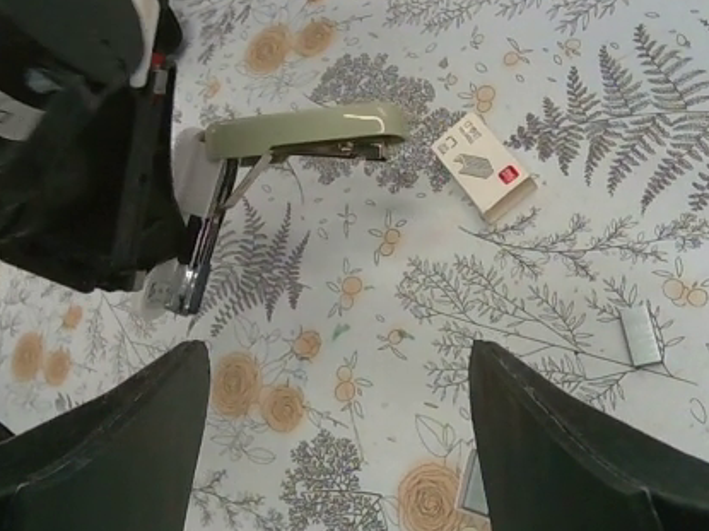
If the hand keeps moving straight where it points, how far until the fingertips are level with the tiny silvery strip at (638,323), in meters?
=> About 0.09 m
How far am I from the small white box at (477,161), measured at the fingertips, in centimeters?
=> About 23 cm
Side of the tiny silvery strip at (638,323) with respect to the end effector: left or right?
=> Right
